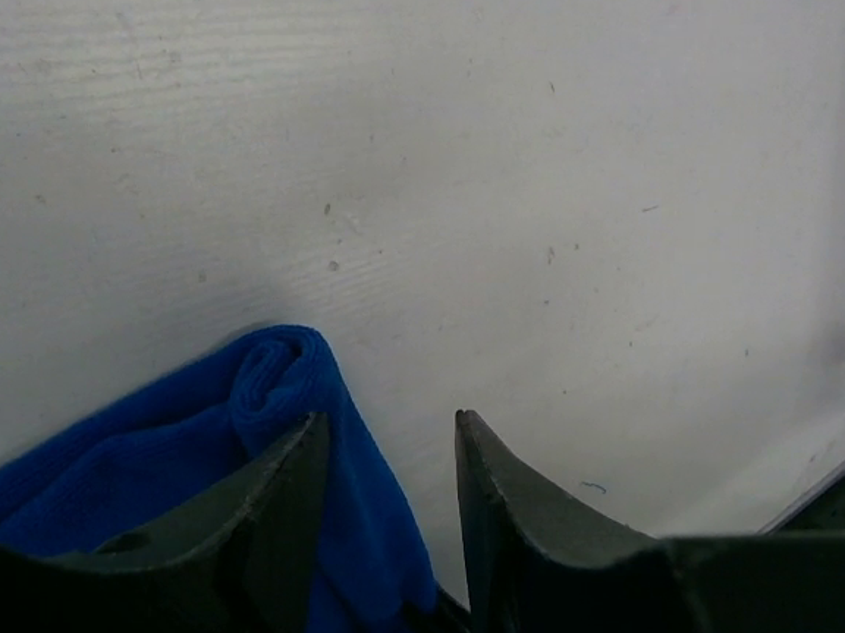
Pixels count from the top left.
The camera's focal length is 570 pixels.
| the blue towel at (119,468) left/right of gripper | Left. |
